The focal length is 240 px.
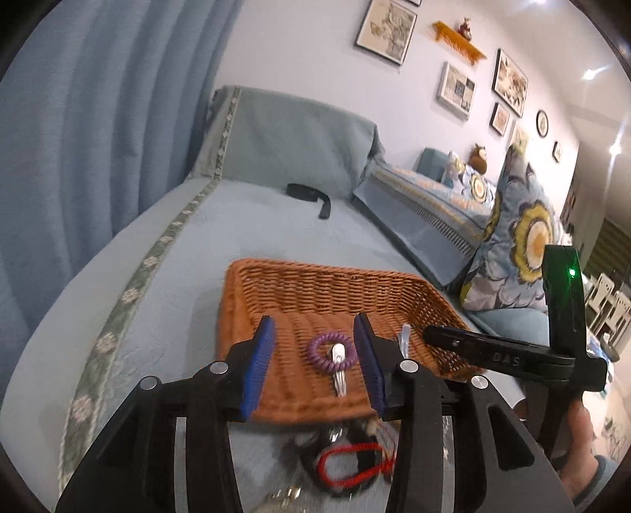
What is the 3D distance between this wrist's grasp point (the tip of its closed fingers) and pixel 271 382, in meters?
0.117

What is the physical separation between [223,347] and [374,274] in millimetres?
231

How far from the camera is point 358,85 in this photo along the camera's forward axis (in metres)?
1.047

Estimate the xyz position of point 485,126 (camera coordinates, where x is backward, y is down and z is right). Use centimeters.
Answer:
(-124.9, -99.6, 125.4)

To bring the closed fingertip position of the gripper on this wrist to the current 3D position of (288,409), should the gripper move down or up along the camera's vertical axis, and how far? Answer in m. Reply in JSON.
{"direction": "down", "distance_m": 0.063}

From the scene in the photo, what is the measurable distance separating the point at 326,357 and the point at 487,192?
59.26 inches

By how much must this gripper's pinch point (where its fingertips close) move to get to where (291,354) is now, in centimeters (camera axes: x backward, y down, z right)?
(-10.9, 6.2, -2.4)

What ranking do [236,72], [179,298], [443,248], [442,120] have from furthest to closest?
[442,120], [236,72], [443,248], [179,298]

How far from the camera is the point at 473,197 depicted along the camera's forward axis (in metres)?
1.142

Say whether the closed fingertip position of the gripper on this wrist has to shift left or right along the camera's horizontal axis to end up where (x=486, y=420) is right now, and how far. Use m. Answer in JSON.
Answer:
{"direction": "right", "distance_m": 0.051}

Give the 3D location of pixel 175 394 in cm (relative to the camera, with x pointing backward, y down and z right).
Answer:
(-6.4, 4.6, -4.8)

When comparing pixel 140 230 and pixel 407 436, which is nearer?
pixel 407 436

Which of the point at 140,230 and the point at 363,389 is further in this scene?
the point at 140,230

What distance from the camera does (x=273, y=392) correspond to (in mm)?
196

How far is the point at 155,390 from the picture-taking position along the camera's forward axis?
62mm

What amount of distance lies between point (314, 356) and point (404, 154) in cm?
141.0

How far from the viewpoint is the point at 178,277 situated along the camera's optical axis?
31.5 cm

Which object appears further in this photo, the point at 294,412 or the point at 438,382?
the point at 294,412

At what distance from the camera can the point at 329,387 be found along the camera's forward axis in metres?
0.214

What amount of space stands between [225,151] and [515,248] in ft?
3.539

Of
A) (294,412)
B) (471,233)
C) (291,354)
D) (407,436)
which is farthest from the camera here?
(471,233)

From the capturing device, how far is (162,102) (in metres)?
0.486

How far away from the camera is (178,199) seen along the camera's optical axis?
2.051ft

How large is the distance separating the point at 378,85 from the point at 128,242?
1370mm

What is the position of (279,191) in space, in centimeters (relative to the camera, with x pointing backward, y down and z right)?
(-96.6, -28.7, -14.5)

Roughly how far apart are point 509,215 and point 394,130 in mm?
1066

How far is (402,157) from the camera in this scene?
1307 millimetres
